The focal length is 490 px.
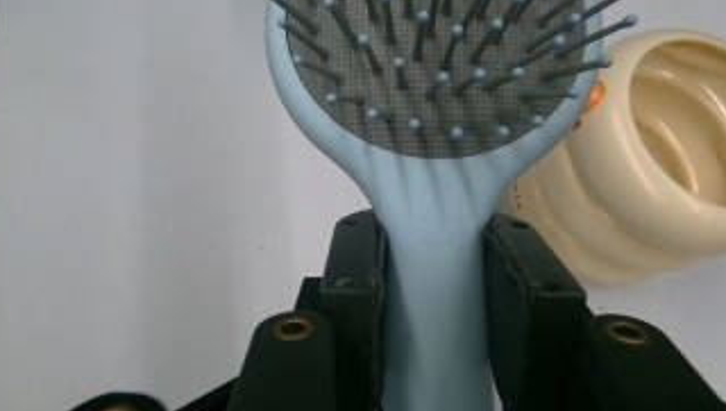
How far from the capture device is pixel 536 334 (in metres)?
0.067

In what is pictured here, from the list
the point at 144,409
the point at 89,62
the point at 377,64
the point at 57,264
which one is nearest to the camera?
the point at 144,409

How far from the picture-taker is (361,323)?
69 mm

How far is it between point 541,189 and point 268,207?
0.139 meters

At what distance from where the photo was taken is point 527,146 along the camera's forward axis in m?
0.087

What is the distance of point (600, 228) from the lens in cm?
21.6

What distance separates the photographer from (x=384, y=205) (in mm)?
85

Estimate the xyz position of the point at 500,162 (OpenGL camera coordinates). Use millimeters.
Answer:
(24, 8, -86)

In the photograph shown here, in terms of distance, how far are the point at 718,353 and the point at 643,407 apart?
0.281 meters

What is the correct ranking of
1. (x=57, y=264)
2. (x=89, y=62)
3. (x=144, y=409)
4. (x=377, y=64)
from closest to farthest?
(x=144, y=409)
(x=377, y=64)
(x=57, y=264)
(x=89, y=62)

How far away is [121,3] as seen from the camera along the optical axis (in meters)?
0.290

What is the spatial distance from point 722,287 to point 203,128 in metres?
0.312

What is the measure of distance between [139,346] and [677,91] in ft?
0.938

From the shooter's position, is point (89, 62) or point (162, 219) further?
point (89, 62)

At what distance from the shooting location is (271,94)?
0.283m

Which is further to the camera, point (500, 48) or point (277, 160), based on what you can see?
point (277, 160)

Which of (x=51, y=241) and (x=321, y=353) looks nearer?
(x=321, y=353)

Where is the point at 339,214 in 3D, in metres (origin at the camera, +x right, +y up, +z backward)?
(-0.013, -0.005, -0.265)

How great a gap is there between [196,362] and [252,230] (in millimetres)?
69

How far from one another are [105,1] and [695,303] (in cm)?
38.2

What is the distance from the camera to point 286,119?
280 millimetres

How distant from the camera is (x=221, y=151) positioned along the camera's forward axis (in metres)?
0.269

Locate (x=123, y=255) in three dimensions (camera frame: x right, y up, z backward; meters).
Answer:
(-0.117, -0.024, -0.245)
